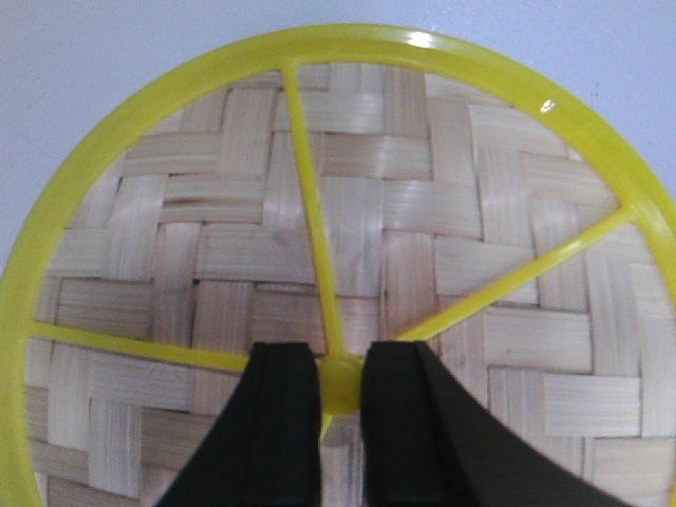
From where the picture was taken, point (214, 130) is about 158 mm away.
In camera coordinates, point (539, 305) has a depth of 143 mm.
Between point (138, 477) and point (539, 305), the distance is 115 mm.
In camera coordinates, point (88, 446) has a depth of 140 mm.
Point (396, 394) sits 98 mm from the camera.
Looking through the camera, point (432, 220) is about 147 mm away.
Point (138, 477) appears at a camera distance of 134 mm.
